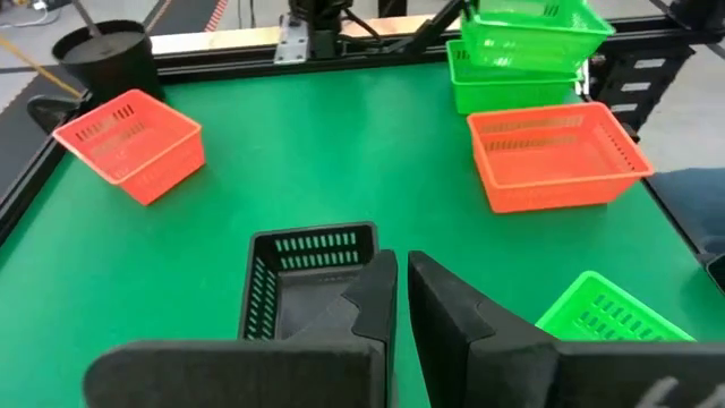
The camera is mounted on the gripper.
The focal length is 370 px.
Depth comparison between the spot at pixel (530,34) and the spot at pixel (425,66): which is farther?
Options: the spot at pixel (425,66) | the spot at pixel (530,34)

the spot at pixel (425,66)

From where this photo was taken, how far away is the spot at pixel (206,86)?
Options: 58.1 centimeters | 21.6 centimeters | 35.5 centimeters | 95.3 centimeters

58.1 centimeters

Estimate the camera's range to the spot at pixel (674,212).
Options: 22.3 centimeters | 38.3 centimeters

38.3 centimeters

Which one's further back, the spot at pixel (227,272) or the spot at pixel (206,170)?
Options: the spot at pixel (206,170) | the spot at pixel (227,272)

the spot at pixel (206,170)

In three-dimensional space, how far apart are the spot at pixel (206,86) and the spot at pixel (674,212)?
Options: 236.1 centimeters | 33.6 centimeters | 123.3 centimeters | 64.4 centimeters

64.4 centimeters

The spot at pixel (83,306) is how far from the camera?
Options: 54.7 centimeters | 35.4 centimeters | 22.9 centimeters | 14.8 centimeters

35.4 centimeters

